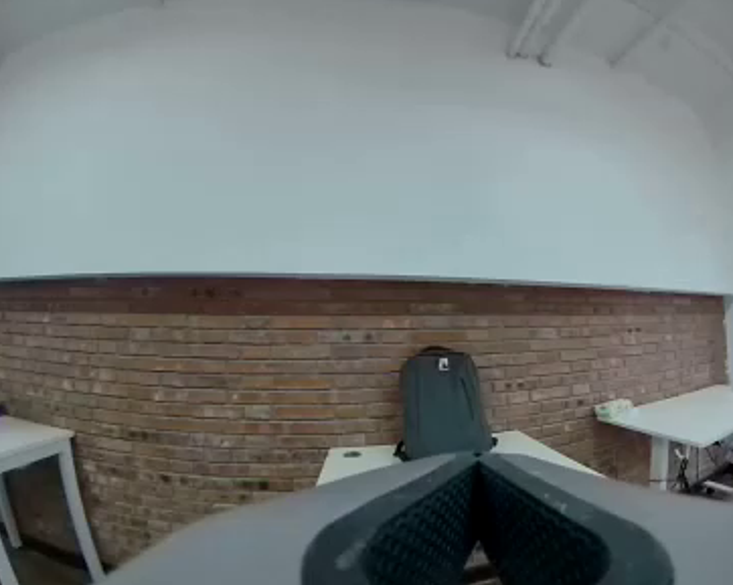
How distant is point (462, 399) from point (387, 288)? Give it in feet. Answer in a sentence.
It's about 1.8 ft.
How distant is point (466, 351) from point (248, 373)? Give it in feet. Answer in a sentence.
It's about 2.9 ft.
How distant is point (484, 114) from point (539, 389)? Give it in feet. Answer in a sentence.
It's about 4.3 ft.
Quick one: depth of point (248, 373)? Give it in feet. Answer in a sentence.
The camera is 4.0 ft from point (248, 373).
